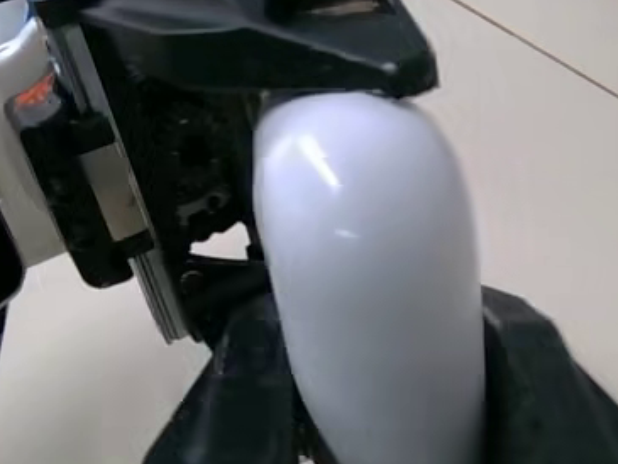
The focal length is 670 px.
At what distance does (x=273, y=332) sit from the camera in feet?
0.246

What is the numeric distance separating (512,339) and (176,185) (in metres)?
0.085

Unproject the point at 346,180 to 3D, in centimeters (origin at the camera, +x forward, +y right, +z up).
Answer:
(6.3, 0.4, 0.5)

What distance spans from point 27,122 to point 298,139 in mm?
81

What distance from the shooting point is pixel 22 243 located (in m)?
0.148

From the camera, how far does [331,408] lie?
0.218 feet

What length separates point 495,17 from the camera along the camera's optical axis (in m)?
0.479

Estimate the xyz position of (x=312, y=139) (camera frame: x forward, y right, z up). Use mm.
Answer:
(66, 0, 9)

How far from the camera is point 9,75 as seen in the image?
0.135 metres

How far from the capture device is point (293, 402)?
0.222 feet

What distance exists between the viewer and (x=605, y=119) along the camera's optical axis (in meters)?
0.348

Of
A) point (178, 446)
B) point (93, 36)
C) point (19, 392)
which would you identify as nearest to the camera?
point (178, 446)

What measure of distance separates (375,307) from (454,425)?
0.054ft

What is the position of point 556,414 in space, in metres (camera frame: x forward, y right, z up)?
(0.061, 0.023, -0.017)

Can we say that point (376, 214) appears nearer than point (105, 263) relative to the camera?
Yes

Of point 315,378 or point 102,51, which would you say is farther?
point 102,51

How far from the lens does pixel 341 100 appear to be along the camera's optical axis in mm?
69

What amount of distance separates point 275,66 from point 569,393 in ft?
0.154

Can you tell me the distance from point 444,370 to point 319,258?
1.7 cm

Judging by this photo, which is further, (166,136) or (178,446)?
(166,136)

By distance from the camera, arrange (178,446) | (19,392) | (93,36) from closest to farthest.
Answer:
(178,446) < (93,36) < (19,392)

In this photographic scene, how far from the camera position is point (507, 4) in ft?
1.599
